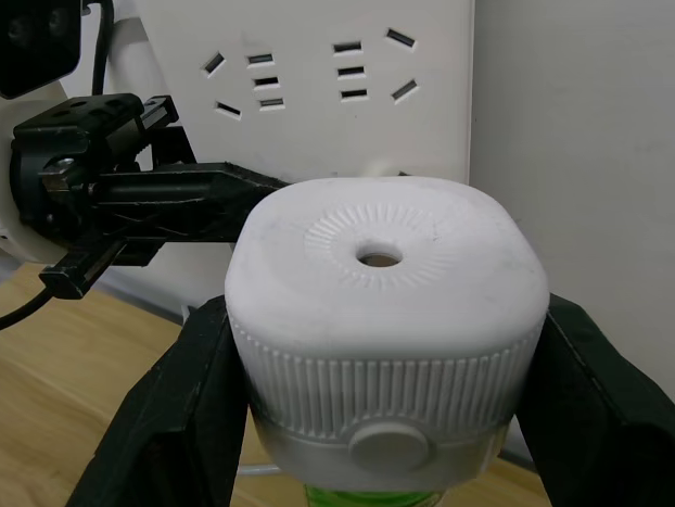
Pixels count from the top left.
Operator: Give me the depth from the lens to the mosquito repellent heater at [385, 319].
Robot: 6.3 centimetres.
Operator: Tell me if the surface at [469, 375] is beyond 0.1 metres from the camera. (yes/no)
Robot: No.
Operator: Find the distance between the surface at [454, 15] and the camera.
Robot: 9.0 centimetres.
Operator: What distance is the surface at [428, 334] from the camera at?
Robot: 6.2 centimetres.
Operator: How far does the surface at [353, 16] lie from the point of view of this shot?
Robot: 9.5 centimetres.
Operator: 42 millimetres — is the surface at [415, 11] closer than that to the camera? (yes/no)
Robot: No.
